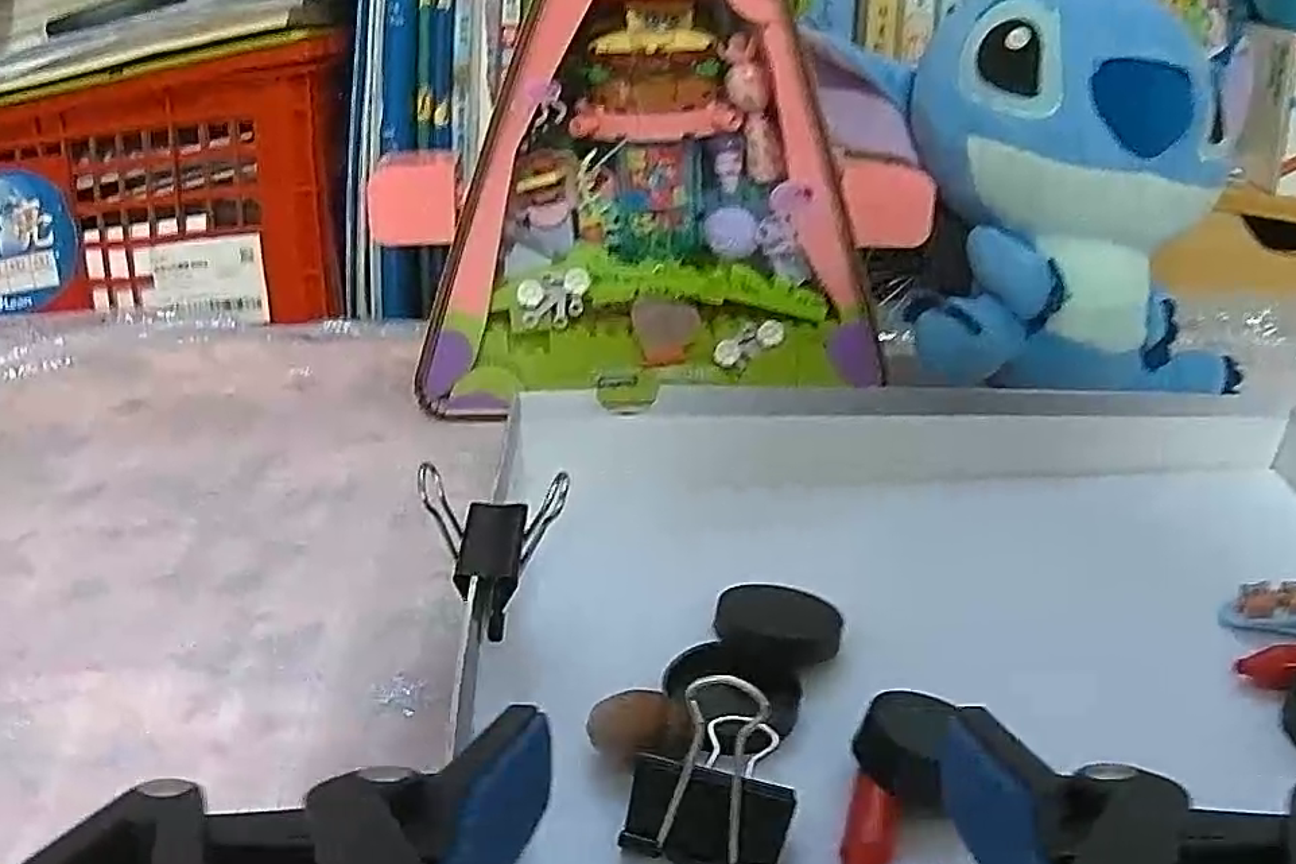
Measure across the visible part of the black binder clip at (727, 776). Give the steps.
Real size ≈ 3.3 cm
Edges: (644, 753), (795, 796)
Apparent size = √((795 − 644)² + (796 − 753)²) = 157 px
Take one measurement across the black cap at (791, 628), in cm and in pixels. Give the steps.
Real size ≈ 3.3 cm
Edges: (717, 602), (839, 645)
Apparent size = √((839 − 717)² + (645 − 602)²) = 129 px
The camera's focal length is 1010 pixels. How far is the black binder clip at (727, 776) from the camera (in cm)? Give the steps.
Depth = focal length × real size ÷ apparent size = 1010 × 3.3 ÷ 157 = 21.2 cm
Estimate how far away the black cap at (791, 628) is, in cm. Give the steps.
Depth = focal length × real size ÷ apparent size = 1010 × 3.3 ÷ 129 = 25.8 cm
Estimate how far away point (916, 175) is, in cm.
40.2
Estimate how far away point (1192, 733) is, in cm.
24.4
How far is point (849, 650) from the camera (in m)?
0.267
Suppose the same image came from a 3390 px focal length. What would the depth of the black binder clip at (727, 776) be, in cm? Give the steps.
Depth = focal length × real size ÷ apparent size = 3390 × 3.3 ÷ 157 = 71.3 cm
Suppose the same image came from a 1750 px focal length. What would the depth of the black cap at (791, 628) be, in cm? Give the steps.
Depth = focal length × real size ÷ apparent size = 1750 × 3.3 ÷ 129 = 44.8 cm
